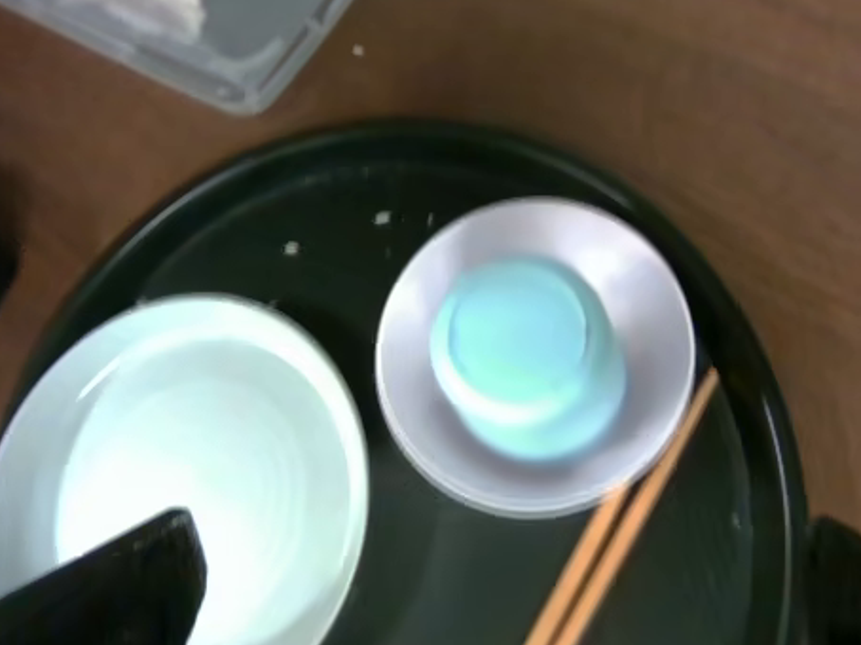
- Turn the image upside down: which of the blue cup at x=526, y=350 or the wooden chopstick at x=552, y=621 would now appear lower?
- the blue cup
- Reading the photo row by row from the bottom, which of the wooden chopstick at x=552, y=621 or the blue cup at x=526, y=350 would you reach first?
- the wooden chopstick
